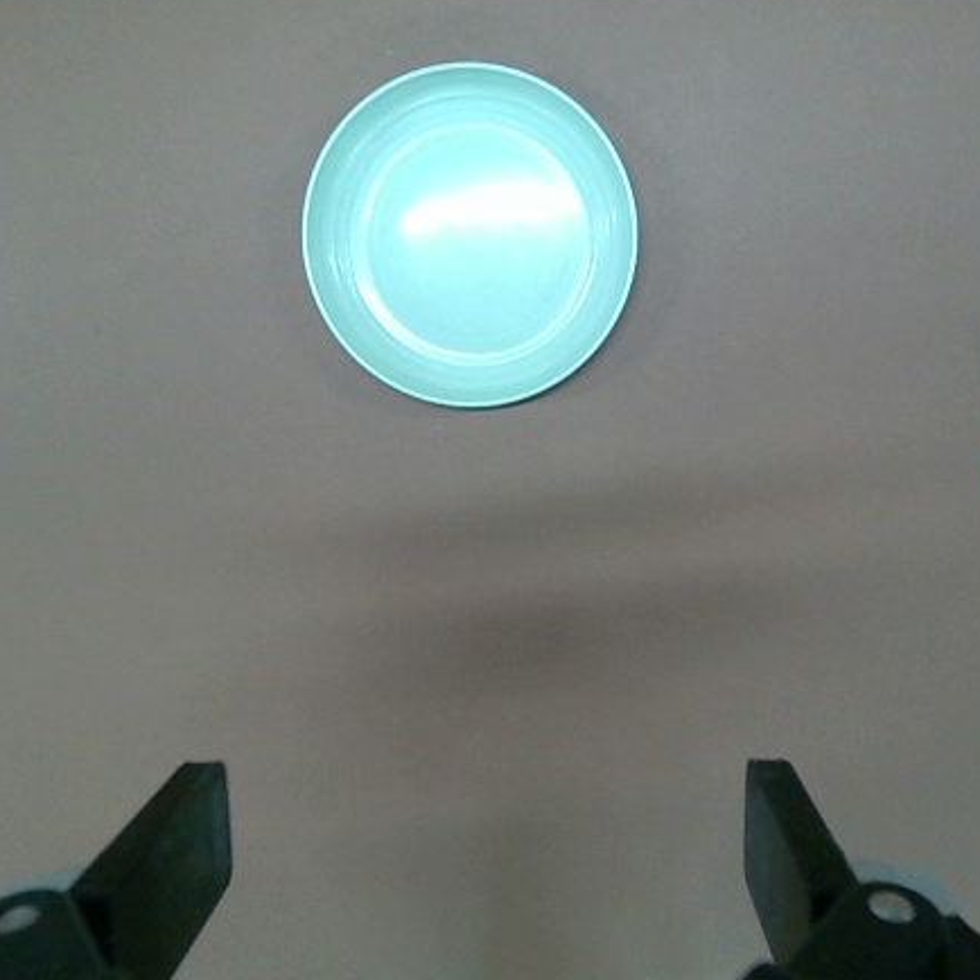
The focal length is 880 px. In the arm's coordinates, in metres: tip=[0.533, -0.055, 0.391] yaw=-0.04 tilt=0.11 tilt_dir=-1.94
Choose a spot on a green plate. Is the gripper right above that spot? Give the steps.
Green plate: at (470, 222)
Going straight down, the gripper lands at: (549, 428)
Gap right in the image ≈ -0.046 m
Gap up in the image ≈ 0.127 m
Image right, in the arm's axes = (cos(yaw), sin(yaw)) = (cos(-0.04), sin(-0.04)) = (0.999, -0.040)
Image up, in the arm's axes = (-sin(yaw), cos(yaw)) = (0.040, 0.999)
Move = gap right · image right + gap up · image up = -0.046 · (0.999, -0.040) + 0.127 · (0.040, 0.999) = (-0.041, 0.129) m
Goal = tip + move = (0.533, -0.055) + (-0.041, 0.129) = (0.492, 0.074) m
Length of the move = √((-0.041)² + 0.129²) = 0.135 m
Lined up (within 0.02 m)? 0.135 ≥ 0.02, so no
